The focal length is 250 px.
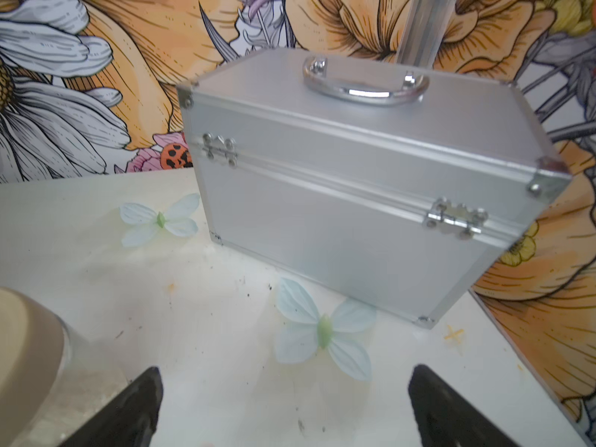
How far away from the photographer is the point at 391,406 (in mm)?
196

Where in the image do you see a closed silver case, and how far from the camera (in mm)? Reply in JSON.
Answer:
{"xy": [360, 194], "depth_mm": 181}

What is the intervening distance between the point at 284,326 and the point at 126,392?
0.550 ft

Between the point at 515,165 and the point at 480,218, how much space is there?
34 millimetres

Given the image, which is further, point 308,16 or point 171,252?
point 308,16

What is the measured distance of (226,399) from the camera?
0.615ft

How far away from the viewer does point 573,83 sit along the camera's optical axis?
0.739 ft

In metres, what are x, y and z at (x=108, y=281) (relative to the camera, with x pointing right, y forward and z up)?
(-0.196, 0.246, -0.056)

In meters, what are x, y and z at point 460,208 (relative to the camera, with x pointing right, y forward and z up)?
(0.102, 0.163, 0.009)

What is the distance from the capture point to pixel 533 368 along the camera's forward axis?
0.275 m

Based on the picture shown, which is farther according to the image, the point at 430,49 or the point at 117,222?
the point at 430,49

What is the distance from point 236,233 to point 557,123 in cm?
31.1

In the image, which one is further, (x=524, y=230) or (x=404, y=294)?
(x=404, y=294)

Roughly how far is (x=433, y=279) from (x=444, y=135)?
103mm

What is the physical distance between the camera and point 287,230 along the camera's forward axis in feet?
0.747

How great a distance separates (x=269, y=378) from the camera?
0.201 meters

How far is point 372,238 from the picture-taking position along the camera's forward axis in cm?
19.8

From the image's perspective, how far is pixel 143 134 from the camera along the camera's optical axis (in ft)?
1.210
